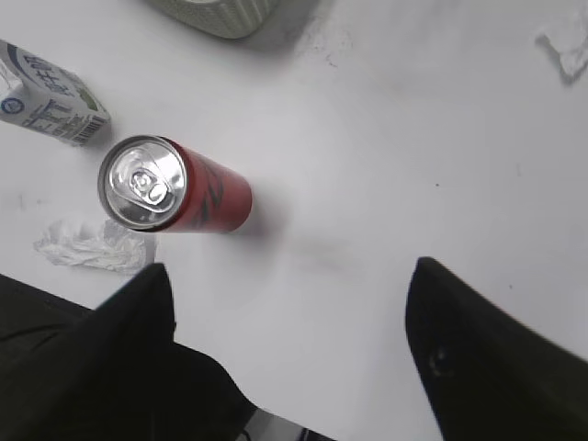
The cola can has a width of 51 mm.
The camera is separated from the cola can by 253 mm.
